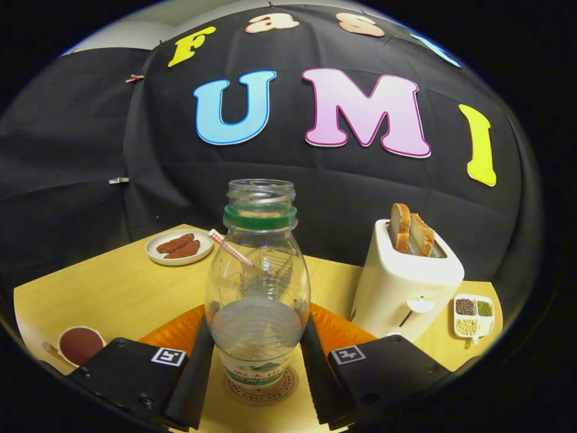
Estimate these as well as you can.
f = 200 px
[request] closer to camera: the toaster at (403, 282) or the bottle at (257, 288)? Format: JSON
[reply] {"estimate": "bottle"}
[request] Is it the case that the tabletop at (121, 288) lies farther from the camera than the plate at (179, 246)? Format: JSON
[reply] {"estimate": false}
[request] Checking: how far is the orange mat at (343, 328) from my camera right now in centimeters? Format: JSON
[reply] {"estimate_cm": 9.4}
